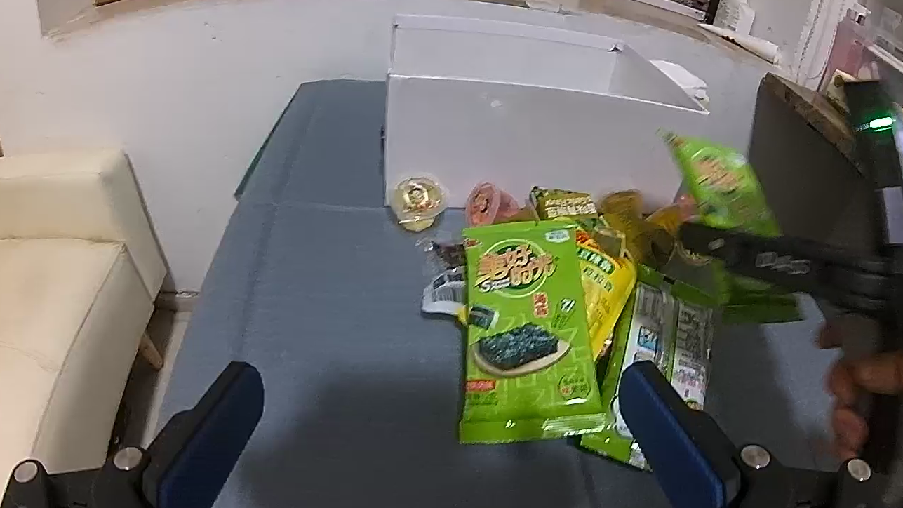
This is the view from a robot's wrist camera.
[request] For a two-finger grasp, how wide is the small green packet at [528, 366] (inches)?
[reply] 2.7 inches
